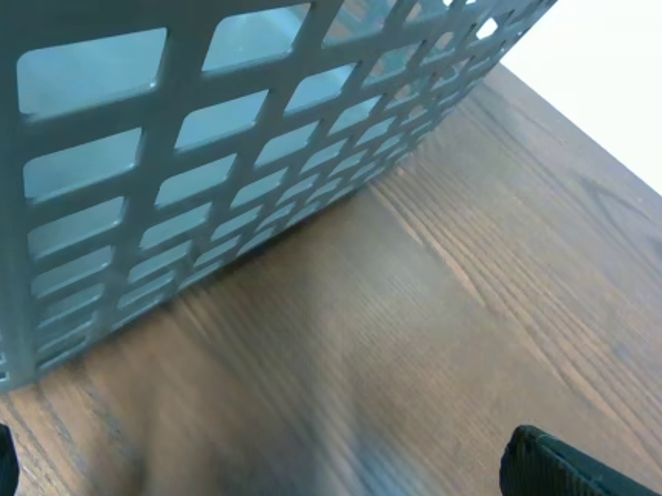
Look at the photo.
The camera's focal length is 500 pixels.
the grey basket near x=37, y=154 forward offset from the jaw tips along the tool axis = 0.014m
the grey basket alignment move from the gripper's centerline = 0.037m to the left / 0.054m up
